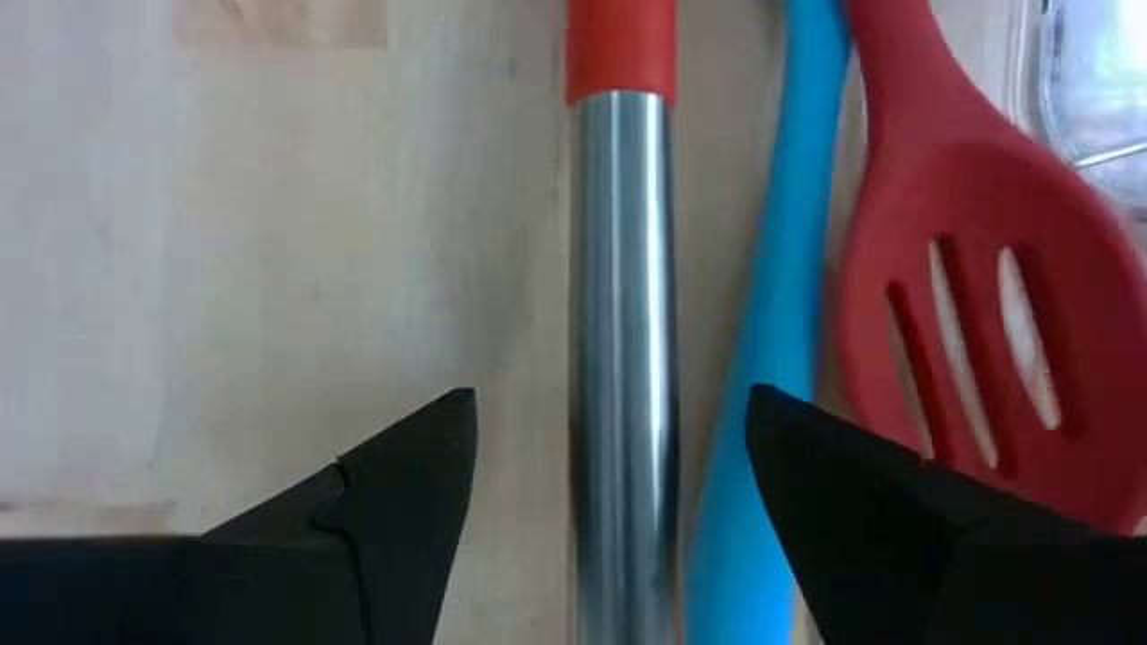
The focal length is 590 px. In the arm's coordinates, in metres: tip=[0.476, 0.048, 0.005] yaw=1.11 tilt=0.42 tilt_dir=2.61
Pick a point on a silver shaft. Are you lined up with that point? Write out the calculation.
Silver shaft: at (622, 378)
Spot straight below the gripper: (627, 421)
Offset right in the image ≈ -0.003 m
Offset up in the image ≈ 0.009 m
Image right, in the arm's axes = (cos(yaw), sin(yaw)) = (cos(1.11), sin(1.11)) = (0.445, 0.896)
Image up, in the arm's axes = (-sin(yaw), cos(yaw)) = (-0.896, 0.445)
Move = offset right × image right + offset up × image up = -0.003 × (0.445, 0.896) + 0.009 × (-0.896, 0.445) = (-0.009, 0.001) m
Target = tip + move = (0.476, 0.048) + (-0.009, 0.001) = (0.467, 0.049) m
Length of the move = √((-0.009)² + 0.001²) = 0.009 m
Lined up (within 0.02 m)? 0.009 < 0.02, so yes
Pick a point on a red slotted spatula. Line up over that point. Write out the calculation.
Red slotted spatula: at (970, 194)
Spot straight below the gripper: (627, 421)
Offset right in the image ≈ 0.060 m
Offset up in the image ≈ 0.042 m
Image right, in the arm's axes = (cos(yaw), sin(yaw)) = (cos(1.11), sin(1.11)) = (0.445, 0.896)
Image up, in the arm's axes = (-sin(yaw), cos(yaw)) = (-0.896, 0.445)
Move = offset right × image right + offset up × image up = 0.060 × (0.445, 0.896) + 0.042 × (-0.896, 0.445) = (-0.011, 0.072) m
Target = tip + move = (0.476, 0.048) + (-0.011, 0.072) = (0.465, 0.120) m
Length of the move = √((-0.011)² + 0.072²) = 0.073 m
Already lined up (within 0.02 m)? 0.073 ≥ 0.02, so no
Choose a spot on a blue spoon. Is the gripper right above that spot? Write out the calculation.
Blue spoon: at (739, 583)
Spot straight below the gripper: (627, 421)
Offset right in the image ≈ 0.021 m
Offset up in the image ≈ -0.029 m
Image right, in the arm's axes = (cos(yaw), sin(yaw)) = (cos(1.11), sin(1.11)) = (0.445, 0.896)
Image up, in the arm's axes = (-sin(yaw), cos(yaw)) = (-0.896, 0.445)
Move = offset right × image right + offset up × image up = 0.021 × (0.445, 0.896) + (-0.029) × (-0.896, 0.445) = (0.035, 0.006) m
Target = tip + move = (0.476, 0.048) + (0.035, 0.006) = (0.511, 0.054) m
Length of the move = √(0.035² + 0.006²) = 0.036 m
Lined up (within 0.02 m)? 0.036 ≥ 0.02, so no
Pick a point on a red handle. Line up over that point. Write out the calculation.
Red handle: at (622, 29)
Spot straight below the gripper: (627, 421)
Offset right in the image ≈ -0.002 m
Offset up in the image ≈ 0.068 m
Image right, in the arm's axes = (cos(yaw), sin(yaw)) = (cos(1.11), sin(1.11)) = (0.445, 0.896)
Image up, in the arm's axes = (-sin(yaw), cos(yaw)) = (-0.896, 0.445)
Move = offset right × image right + offset up × image up = -0.002 × (0.445, 0.896) + 0.068 × (-0.896, 0.445) = (-0.062, 0.028) m
Target = tip + move = (0.476, 0.048) + (-0.062, 0.028) = (0.414, 0.076) m
Length of the move = √((-0.062)² + 0.028²) = 0.068 m
Already lined up (within 0.02 m)? 0.068 ≥ 0.02, so no
